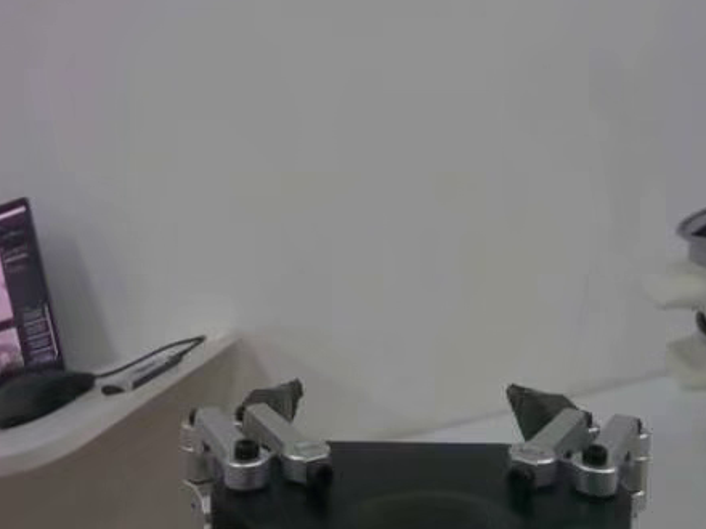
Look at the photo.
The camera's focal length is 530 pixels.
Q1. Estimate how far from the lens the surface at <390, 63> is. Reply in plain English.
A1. Somewhere near 26.1 inches.

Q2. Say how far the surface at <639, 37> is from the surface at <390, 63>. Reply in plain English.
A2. That's roughly 11.8 inches.

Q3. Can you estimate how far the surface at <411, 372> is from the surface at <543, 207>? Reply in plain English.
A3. Roughly 10.9 inches in a straight line.

